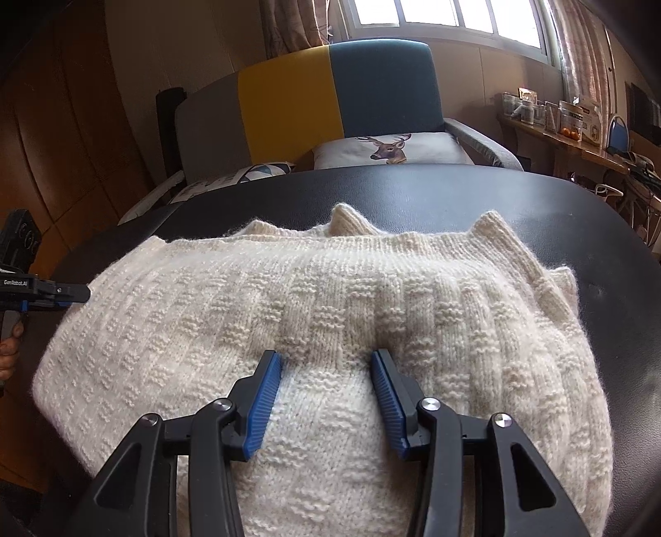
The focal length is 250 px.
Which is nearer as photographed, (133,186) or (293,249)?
(293,249)

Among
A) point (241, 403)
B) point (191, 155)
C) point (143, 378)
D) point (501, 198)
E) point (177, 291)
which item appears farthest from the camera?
point (191, 155)

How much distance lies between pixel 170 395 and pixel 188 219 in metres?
0.390

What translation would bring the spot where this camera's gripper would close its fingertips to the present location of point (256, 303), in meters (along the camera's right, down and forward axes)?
(-0.037, -0.028, 0.001)

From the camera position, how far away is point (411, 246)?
151 mm

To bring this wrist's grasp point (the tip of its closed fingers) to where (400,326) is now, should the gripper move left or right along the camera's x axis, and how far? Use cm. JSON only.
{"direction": "right", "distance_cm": 3.2}

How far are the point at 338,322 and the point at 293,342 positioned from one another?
0.022 meters

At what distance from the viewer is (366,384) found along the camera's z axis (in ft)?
0.325

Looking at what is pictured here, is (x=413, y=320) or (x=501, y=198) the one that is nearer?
(x=413, y=320)

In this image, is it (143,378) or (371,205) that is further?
(371,205)

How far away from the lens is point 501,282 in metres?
0.112

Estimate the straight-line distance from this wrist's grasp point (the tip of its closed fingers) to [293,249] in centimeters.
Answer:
7.6

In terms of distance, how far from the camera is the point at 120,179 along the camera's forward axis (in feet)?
3.340

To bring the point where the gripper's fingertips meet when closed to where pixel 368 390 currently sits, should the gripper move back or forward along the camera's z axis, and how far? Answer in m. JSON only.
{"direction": "back", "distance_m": 0.033}

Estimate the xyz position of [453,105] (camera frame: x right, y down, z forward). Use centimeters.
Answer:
(60.3, -85.1, 84.5)

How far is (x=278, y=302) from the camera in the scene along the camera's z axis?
12.8 cm

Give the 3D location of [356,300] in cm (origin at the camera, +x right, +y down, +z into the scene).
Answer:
(1.5, 0.6, 12.0)

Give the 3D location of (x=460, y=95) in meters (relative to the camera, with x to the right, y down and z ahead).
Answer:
(0.635, -0.896, 0.801)

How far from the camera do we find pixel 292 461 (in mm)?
79

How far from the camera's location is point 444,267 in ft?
0.409

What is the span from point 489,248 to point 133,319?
24.0 cm

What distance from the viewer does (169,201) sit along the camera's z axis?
832 millimetres

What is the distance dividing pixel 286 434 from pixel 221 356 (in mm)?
51

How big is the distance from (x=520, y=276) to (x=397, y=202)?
0.668 feet

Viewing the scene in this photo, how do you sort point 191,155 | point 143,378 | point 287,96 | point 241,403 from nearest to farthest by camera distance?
point 241,403
point 143,378
point 287,96
point 191,155

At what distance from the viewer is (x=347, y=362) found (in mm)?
107

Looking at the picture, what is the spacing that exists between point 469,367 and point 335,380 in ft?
0.186
